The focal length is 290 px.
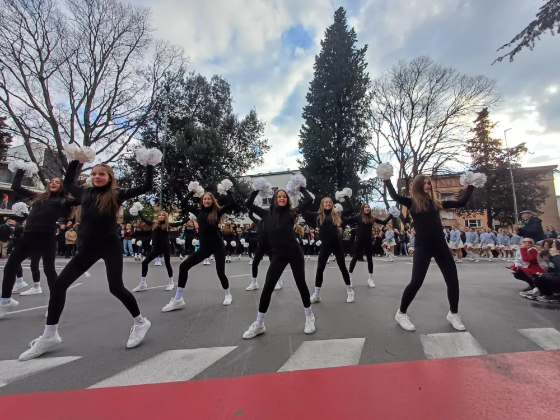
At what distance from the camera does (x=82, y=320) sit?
163 inches

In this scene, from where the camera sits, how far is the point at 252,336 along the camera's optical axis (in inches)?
134

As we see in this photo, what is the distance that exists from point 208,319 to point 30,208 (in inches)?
140

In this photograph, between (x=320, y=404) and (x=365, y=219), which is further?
(x=365, y=219)

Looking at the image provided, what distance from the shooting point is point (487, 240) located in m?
15.5

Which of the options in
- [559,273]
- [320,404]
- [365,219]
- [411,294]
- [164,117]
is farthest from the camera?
[164,117]

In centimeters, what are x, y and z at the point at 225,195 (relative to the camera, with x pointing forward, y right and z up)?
(487, -91, 24)

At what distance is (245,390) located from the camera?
2248 mm

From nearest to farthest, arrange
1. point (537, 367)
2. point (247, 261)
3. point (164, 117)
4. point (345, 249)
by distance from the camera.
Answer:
point (537, 367) < point (247, 261) < point (345, 249) < point (164, 117)

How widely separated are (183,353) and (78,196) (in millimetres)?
2666

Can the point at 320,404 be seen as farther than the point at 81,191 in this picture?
No

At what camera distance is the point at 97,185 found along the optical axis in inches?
129

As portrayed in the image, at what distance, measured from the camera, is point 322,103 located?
26.2 m

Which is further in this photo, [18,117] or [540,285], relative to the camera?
[18,117]

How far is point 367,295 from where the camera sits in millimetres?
5570

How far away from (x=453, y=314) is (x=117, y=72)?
916 inches

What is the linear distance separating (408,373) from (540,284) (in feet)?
14.3

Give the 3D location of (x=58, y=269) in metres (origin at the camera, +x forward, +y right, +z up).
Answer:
(9.70, -7.41, -1.98)

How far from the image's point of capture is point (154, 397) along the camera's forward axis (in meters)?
2.17

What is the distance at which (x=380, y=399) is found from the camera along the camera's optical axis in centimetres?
211

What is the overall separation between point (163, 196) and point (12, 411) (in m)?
21.9

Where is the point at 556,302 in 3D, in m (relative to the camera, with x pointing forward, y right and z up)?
(5.00, 4.77, -1.60)

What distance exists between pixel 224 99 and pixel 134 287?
22384mm
